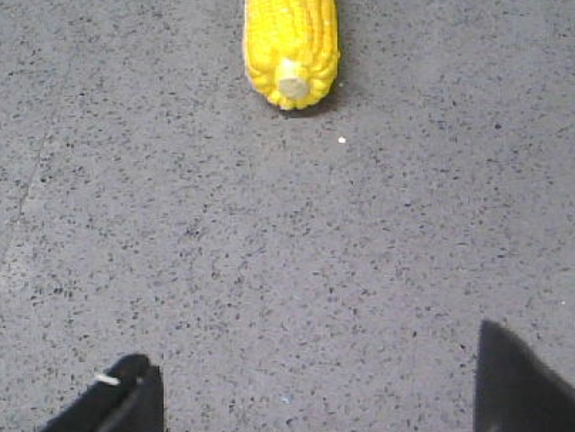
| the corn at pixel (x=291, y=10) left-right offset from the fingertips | Left by 1.5 cm. |
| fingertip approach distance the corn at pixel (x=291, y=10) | 26.8 cm. |
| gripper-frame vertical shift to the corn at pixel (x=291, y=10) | Up by 4.0 cm. |
